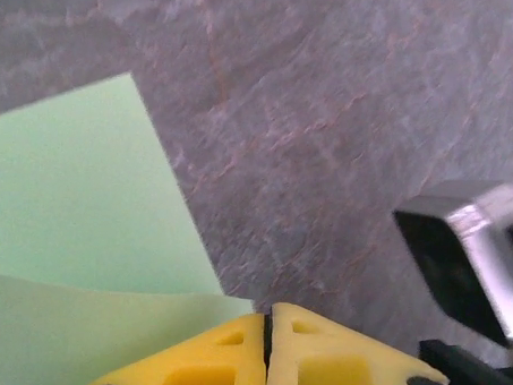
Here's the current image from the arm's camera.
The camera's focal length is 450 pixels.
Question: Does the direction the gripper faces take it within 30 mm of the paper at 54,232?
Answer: no

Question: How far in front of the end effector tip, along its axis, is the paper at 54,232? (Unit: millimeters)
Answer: 13

